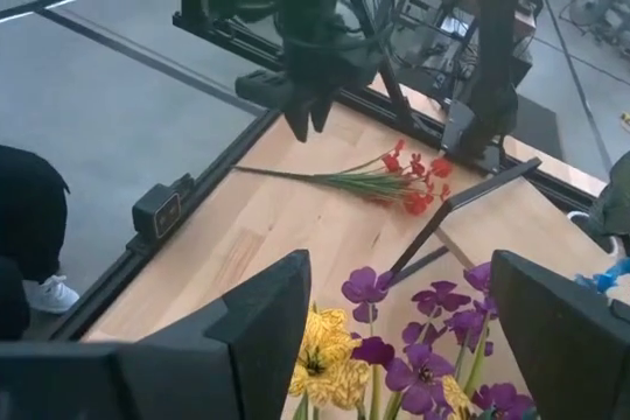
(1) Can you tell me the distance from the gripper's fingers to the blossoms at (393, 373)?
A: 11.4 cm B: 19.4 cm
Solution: A
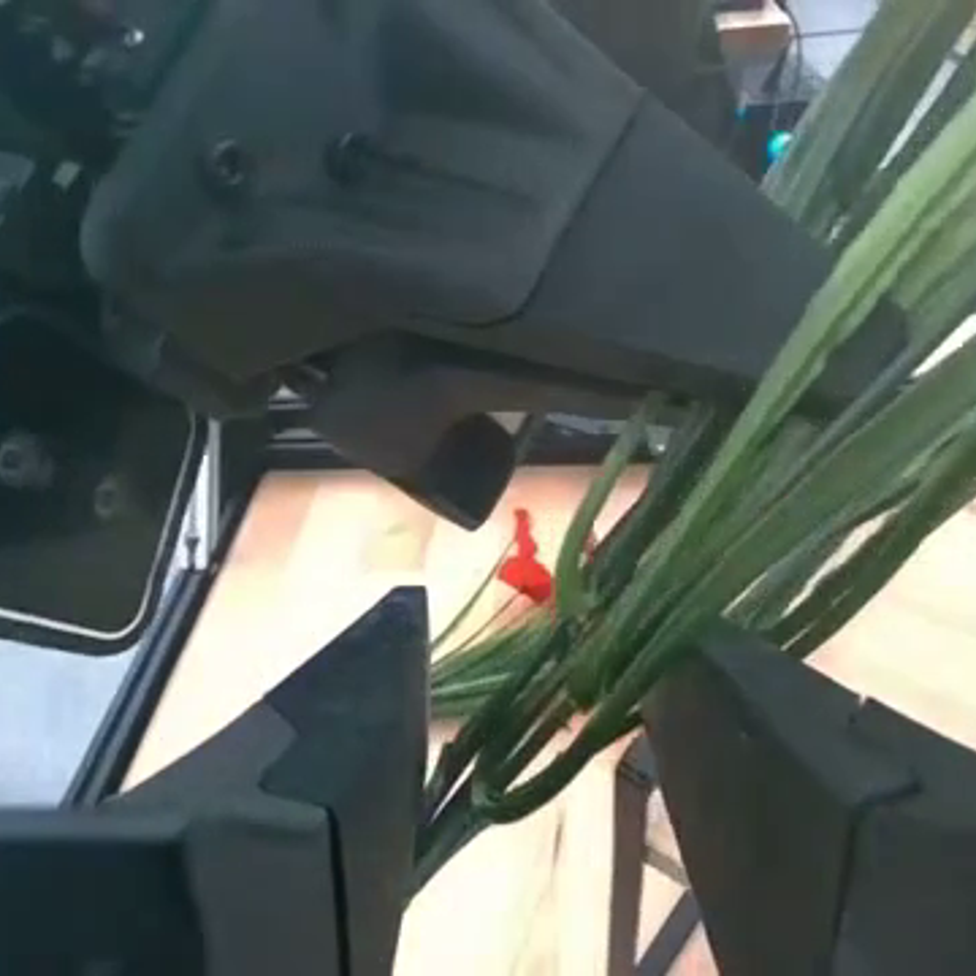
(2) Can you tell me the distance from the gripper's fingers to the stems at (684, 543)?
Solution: 2.3 cm
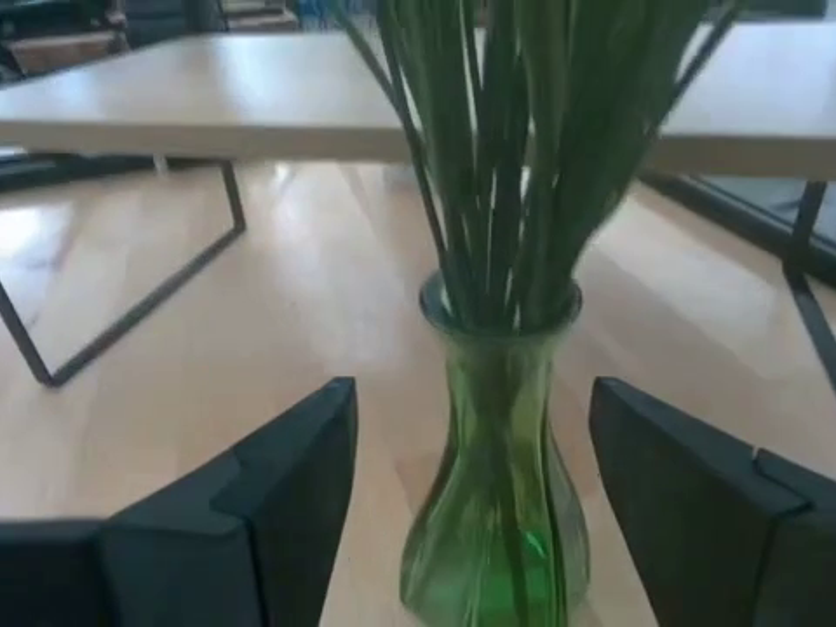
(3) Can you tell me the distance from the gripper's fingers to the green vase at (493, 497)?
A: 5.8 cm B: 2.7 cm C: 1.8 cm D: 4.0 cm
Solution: A
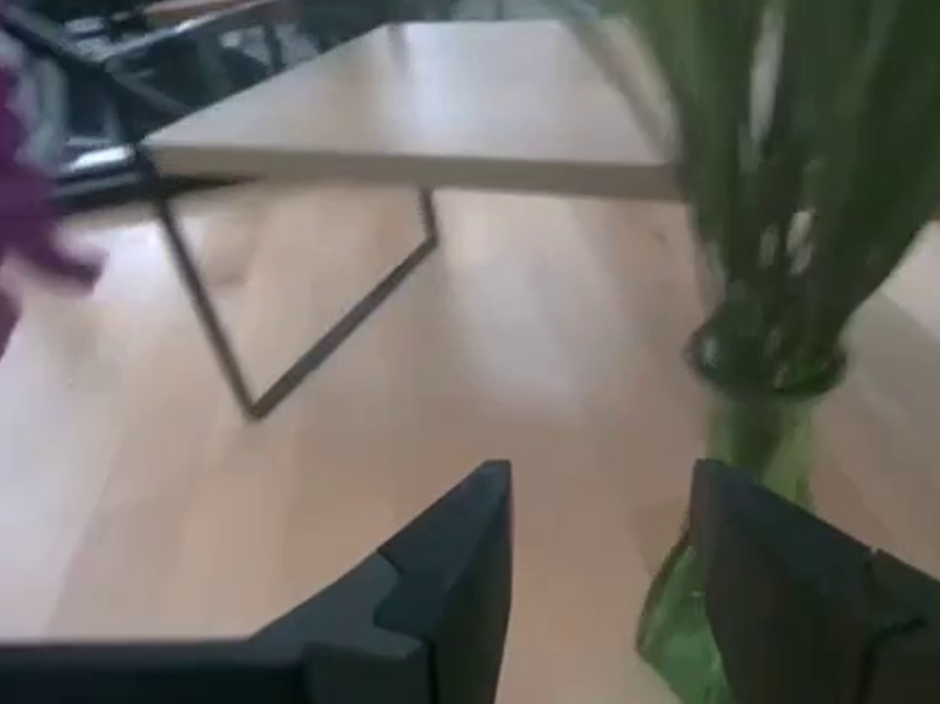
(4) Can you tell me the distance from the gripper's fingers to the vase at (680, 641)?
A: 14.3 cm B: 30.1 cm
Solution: A
